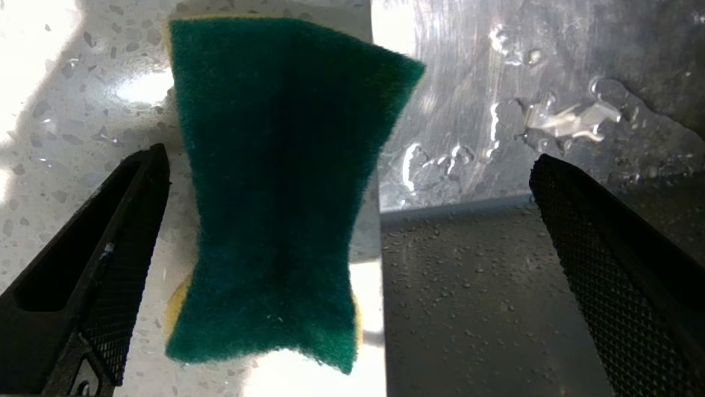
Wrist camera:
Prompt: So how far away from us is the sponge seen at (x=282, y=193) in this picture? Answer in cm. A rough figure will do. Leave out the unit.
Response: 12

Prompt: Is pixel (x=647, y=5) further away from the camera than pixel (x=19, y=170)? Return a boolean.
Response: True

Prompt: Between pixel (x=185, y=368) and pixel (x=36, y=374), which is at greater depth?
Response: pixel (x=185, y=368)

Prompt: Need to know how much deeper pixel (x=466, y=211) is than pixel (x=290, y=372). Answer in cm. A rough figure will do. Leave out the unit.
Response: 23

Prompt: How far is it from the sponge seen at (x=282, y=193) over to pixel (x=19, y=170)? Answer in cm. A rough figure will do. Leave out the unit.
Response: 7

